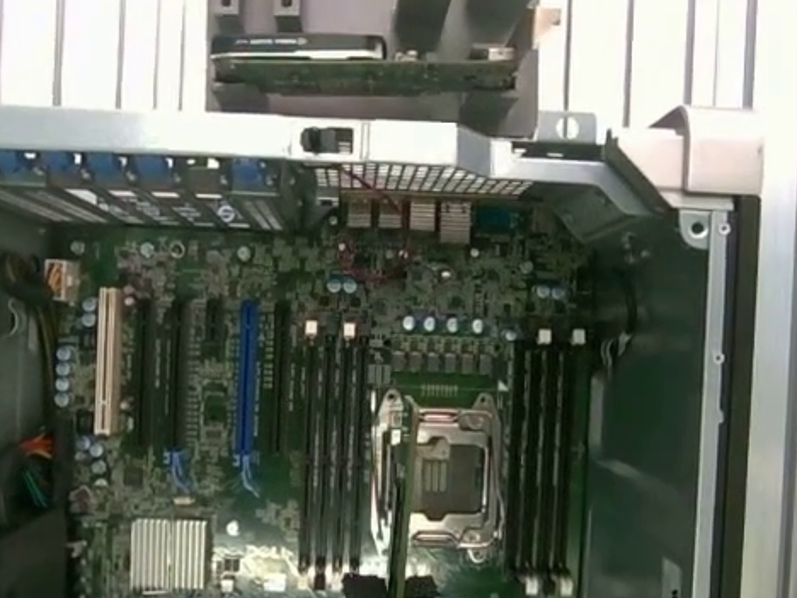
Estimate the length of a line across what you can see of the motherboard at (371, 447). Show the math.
True span ≈ 30.7 cm
Edge pixels: (76, 464), (581, 435)
Span in the image = √((581 − 76)² + (464 − 435)²) = 506 px
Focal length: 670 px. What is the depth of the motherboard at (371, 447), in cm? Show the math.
Distance = focal length × true span / span in the image = 670 × 30.7 / 506 = 40.7 cm
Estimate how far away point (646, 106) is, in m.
0.425
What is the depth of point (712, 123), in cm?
25.8
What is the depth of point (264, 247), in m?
0.406
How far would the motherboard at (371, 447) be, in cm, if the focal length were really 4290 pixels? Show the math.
Distance = focal length × true span / span in the image = 4290 × 30.7 / 506 = 260.3 cm
